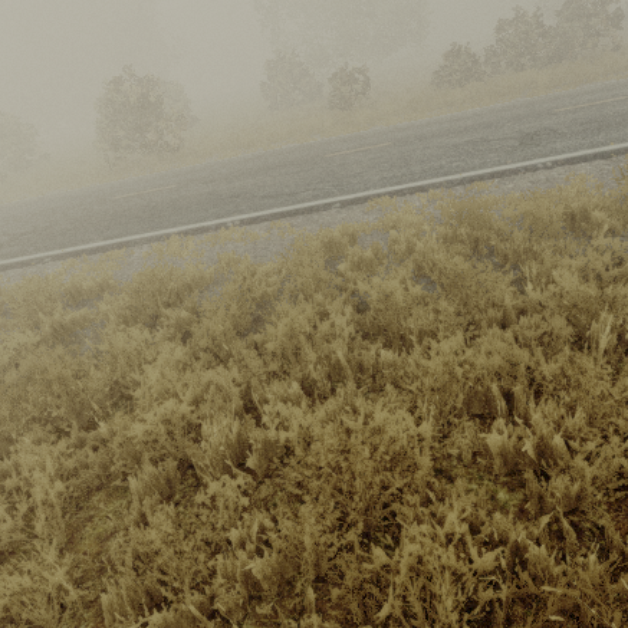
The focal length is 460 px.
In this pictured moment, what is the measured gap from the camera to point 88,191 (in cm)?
1372

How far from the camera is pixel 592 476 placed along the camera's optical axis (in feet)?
10.1

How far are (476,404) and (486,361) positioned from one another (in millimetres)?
373

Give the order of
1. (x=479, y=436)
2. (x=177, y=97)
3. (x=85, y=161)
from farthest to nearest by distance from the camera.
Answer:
1. (x=177, y=97)
2. (x=85, y=161)
3. (x=479, y=436)

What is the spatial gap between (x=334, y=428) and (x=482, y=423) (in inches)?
52.1

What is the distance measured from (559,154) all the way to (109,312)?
27.3ft

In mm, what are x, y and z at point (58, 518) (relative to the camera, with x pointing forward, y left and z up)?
(3409, 1880, -1472)

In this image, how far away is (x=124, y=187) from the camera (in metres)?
13.1

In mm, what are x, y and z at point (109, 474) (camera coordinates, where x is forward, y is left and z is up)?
(4003, 1767, -1361)

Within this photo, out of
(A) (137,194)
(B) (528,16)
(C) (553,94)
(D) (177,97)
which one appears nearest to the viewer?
(A) (137,194)

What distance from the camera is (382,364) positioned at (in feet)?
15.4

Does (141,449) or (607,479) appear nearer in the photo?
(607,479)

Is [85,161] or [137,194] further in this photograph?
[85,161]

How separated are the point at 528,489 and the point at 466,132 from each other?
10.1 metres

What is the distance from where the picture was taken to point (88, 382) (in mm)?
4765

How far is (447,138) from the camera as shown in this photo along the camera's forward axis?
11.0 m

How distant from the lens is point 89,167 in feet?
59.9

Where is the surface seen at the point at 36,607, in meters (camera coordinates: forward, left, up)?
(2.82, 1.66, -1.72)

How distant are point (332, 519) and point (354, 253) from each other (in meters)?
3.67

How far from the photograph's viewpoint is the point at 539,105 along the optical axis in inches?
499

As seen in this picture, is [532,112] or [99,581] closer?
[99,581]

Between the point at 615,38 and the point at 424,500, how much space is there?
25200mm

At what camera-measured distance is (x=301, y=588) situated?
300 centimetres
